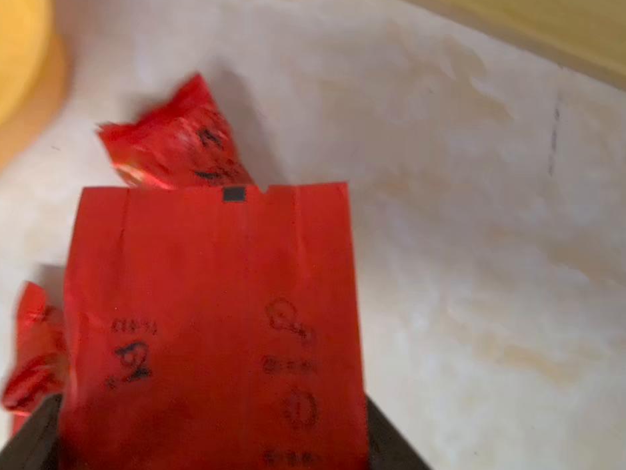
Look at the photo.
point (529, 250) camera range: 0.261m.
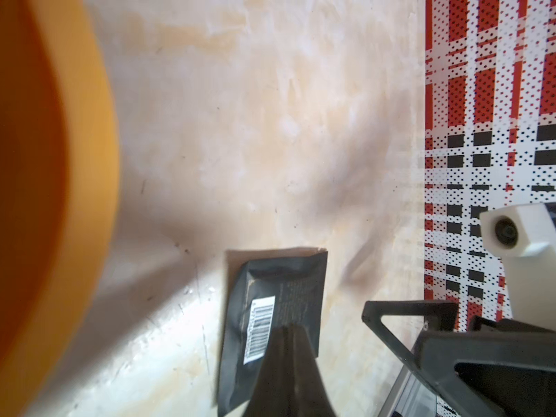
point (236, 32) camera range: 0.116m.
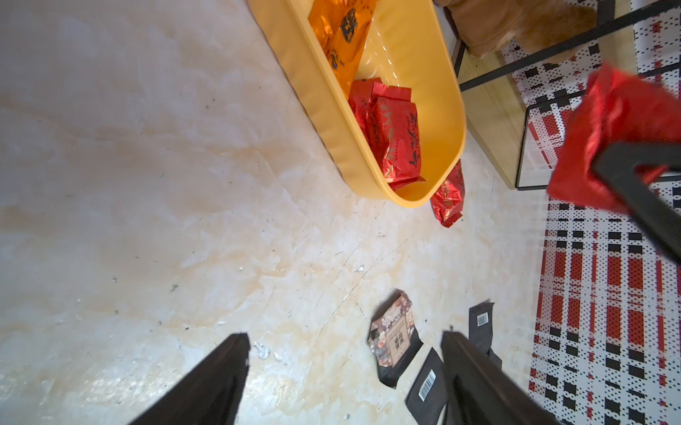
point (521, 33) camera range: 0.342m.
